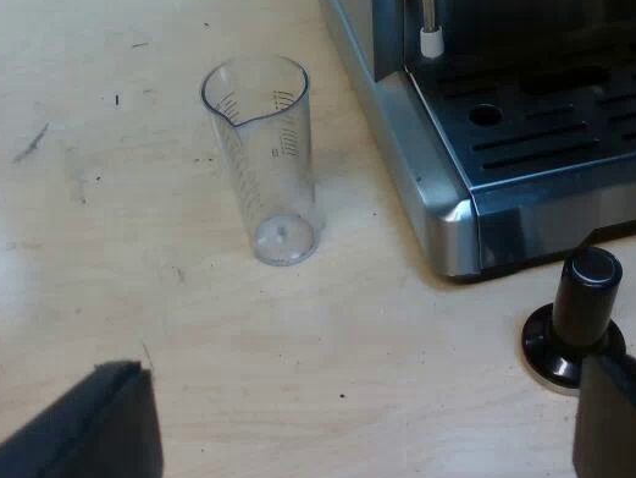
What is the depth value of the espresso machine located at 534,93, in millimeters? Leave out the unit. -> 426
What is the depth value of the surface at 455,179, in millimeters? Leave out the unit. -> 384
What is the depth value of the black knob located at 579,314, in millimeters? Leave out the unit. -> 331
